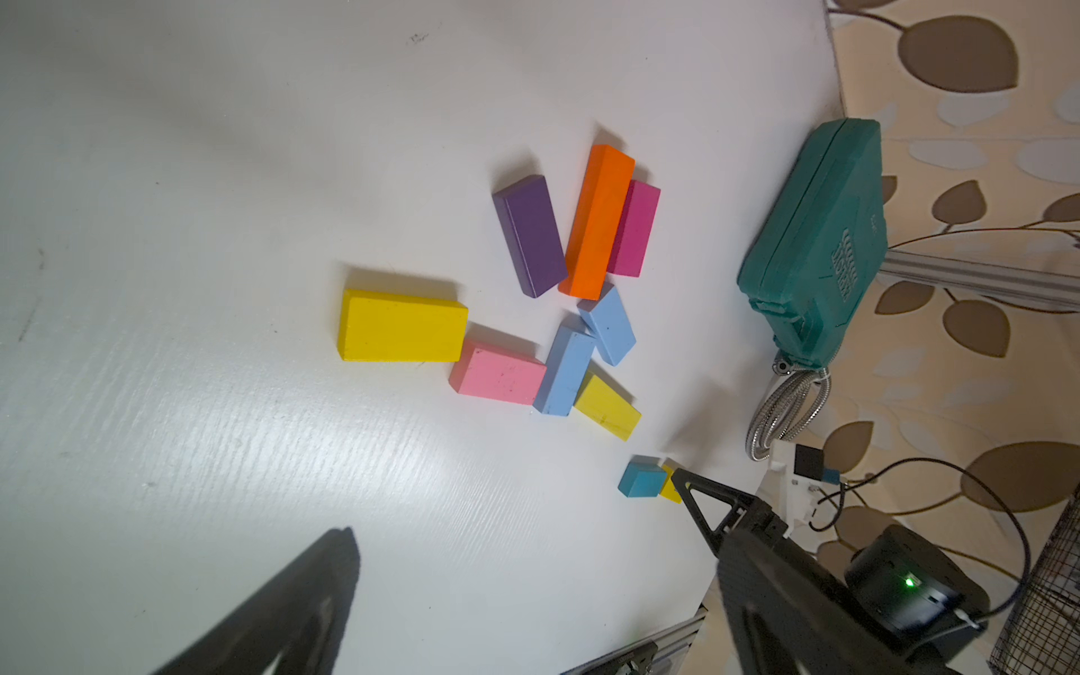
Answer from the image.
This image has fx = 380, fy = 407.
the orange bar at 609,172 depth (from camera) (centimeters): 23.3
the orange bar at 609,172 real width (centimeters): 2.9
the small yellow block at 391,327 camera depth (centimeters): 18.3
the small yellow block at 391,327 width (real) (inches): 1.2
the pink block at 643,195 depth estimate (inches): 10.1
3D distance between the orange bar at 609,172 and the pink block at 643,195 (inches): 1.4
